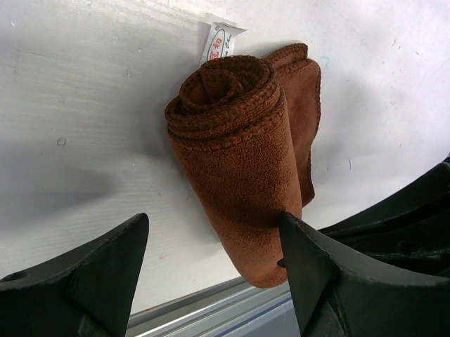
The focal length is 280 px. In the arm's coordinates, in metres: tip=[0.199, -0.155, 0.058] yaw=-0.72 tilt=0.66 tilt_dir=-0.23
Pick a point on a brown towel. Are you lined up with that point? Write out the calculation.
Brown towel: at (241, 136)
Where the gripper would land, going straight down: (208, 209)
Error right in the image ≈ 0.009 m
Error up in the image ≈ 0.049 m
Image right, in the arm's axes = (cos(yaw), sin(yaw)) = (cos(-0.72), sin(-0.72)) = (0.752, -0.659)
Image up, in the arm's axes = (-sin(yaw), cos(yaw)) = (0.659, 0.752)
Move = error right × image right + error up × image up = 0.009 × (0.752, -0.659) + 0.049 × (0.659, 0.752) = (0.039, 0.031) m
Target = tip + move = (0.199, -0.155) + (0.039, 0.031) = (0.238, -0.124) m
Distance to move = √(0.039² + 0.031²) = 0.050 m
Lined up (within 0.02 m)? 0.050 ≥ 0.02, so no
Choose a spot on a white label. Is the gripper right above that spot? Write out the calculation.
White label: at (219, 45)
Where the gripper would land, going straight down: (208, 209)
Error right in the image ≈ 0.037 m
Error up in the image ≈ 0.078 m
Image right, in the arm's axes = (cos(yaw), sin(yaw)) = (cos(-0.72), sin(-0.72)) = (0.752, -0.659)
Image up, in the arm's axes = (-sin(yaw), cos(yaw)) = (0.659, 0.752)
Move = error right × image right + error up × image up = 0.037 × (0.752, -0.659) + 0.078 × (0.659, 0.752) = (0.079, 0.034) m
Target = tip + move = (0.199, -0.155) + (0.079, 0.034) = (0.278, -0.121) m
Distance to move = √(0.079² + 0.034²) = 0.086 m
Lined up (within 0.02 m)? 0.086 ≥ 0.02, so no
